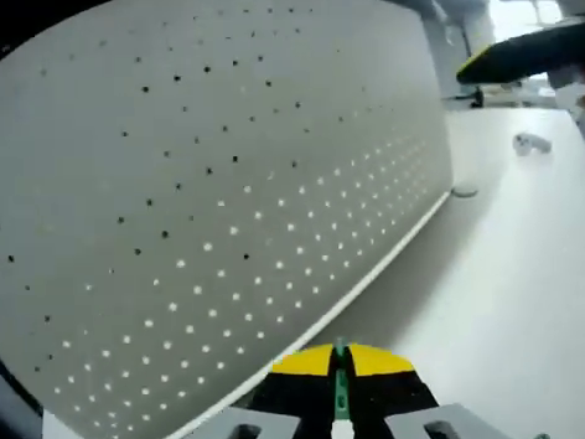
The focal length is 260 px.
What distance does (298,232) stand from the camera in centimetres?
25.3

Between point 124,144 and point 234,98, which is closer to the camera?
point 124,144

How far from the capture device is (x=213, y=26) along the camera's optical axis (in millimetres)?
169

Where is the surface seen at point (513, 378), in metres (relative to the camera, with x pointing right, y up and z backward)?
(0.178, -0.137, -0.130)

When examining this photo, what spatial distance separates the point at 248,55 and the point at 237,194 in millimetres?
120

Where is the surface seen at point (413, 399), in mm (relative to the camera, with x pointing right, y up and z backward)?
(31, -50, -55)

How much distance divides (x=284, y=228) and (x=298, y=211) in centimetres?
2.1

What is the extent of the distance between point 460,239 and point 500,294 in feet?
0.413

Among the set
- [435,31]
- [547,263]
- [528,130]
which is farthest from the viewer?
[435,31]

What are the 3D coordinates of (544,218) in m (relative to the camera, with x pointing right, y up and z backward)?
(0.391, 0.002, -0.271)

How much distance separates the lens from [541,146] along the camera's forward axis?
1.494 feet

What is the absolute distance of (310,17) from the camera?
8.59 inches

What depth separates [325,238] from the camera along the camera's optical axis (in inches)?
10.82

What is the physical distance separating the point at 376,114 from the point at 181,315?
303mm

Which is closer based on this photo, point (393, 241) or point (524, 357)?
point (524, 357)

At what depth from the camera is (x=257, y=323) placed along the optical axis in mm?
237

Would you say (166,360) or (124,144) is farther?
(166,360)

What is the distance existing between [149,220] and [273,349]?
0.575ft

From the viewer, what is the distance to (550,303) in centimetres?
16.4

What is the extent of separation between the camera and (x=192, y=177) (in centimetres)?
18.8

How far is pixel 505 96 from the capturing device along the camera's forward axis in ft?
7.039

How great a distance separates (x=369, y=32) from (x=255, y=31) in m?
0.173

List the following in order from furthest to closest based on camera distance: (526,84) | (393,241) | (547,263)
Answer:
(526,84)
(393,241)
(547,263)
